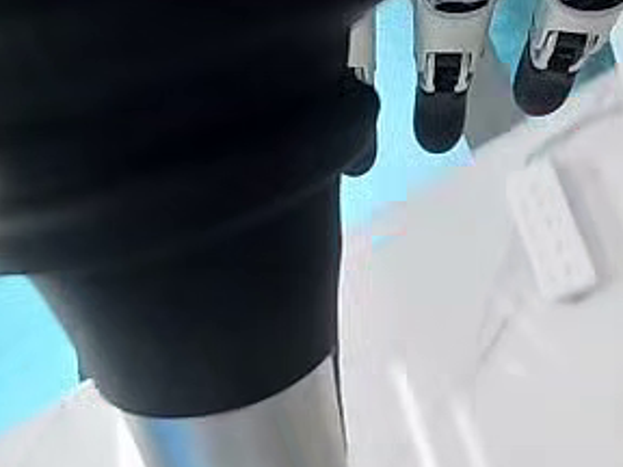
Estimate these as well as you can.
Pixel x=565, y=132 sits 37.6 in from the camera.
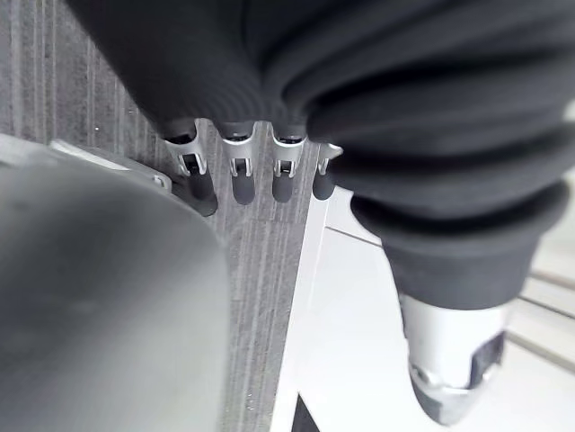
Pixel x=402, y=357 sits 16.2 in from the camera.
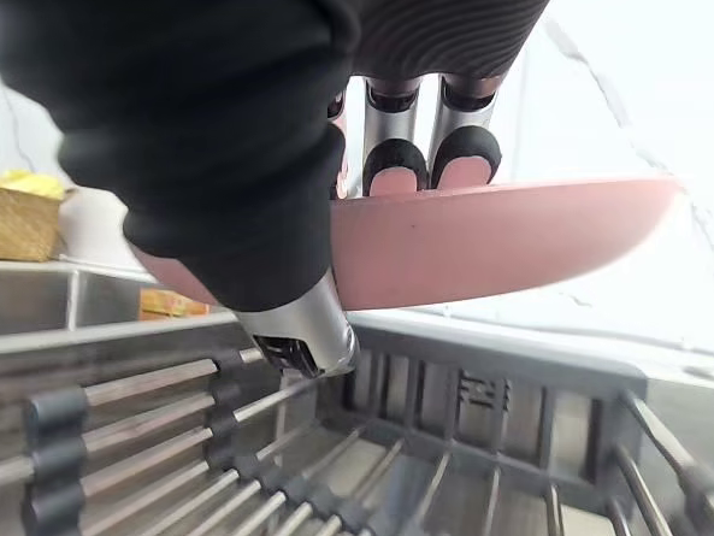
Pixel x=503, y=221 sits 3.9 in from the camera.
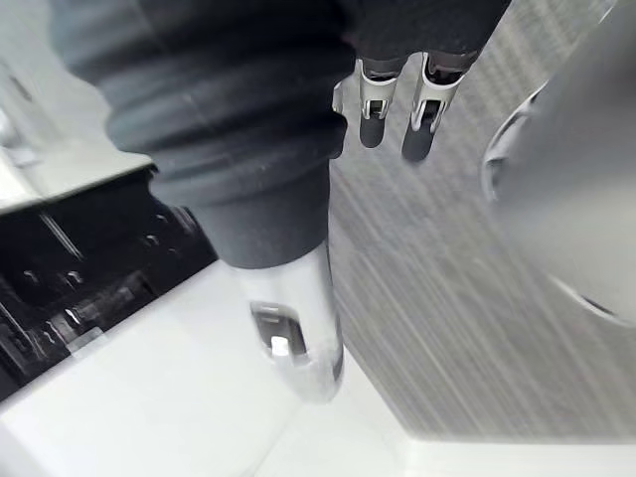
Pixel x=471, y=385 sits 33.5 in from the camera.
